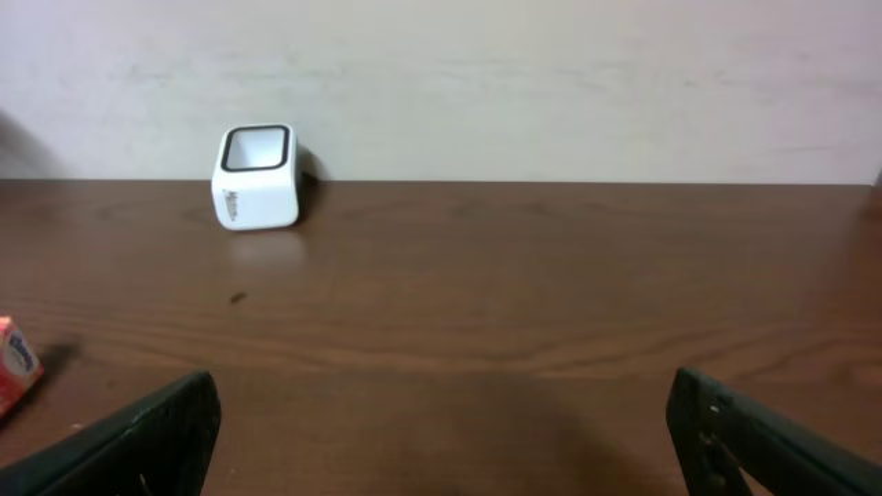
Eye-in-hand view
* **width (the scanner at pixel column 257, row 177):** 8.9 cm.
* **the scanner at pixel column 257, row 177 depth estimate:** 47.9 cm.
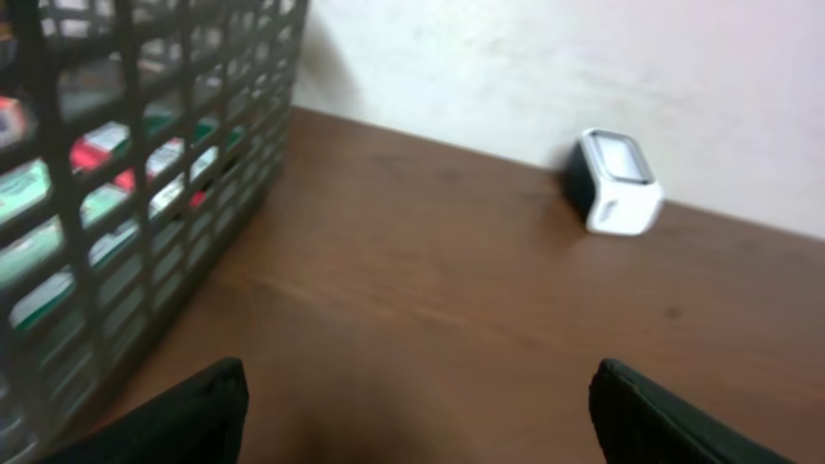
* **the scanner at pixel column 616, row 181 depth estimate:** 49.1 cm.
